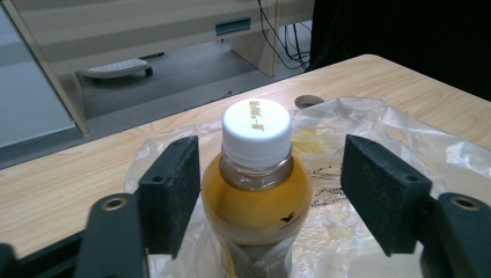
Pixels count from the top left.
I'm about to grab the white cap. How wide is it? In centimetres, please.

2.7 cm

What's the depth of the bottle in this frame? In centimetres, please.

11.2 cm

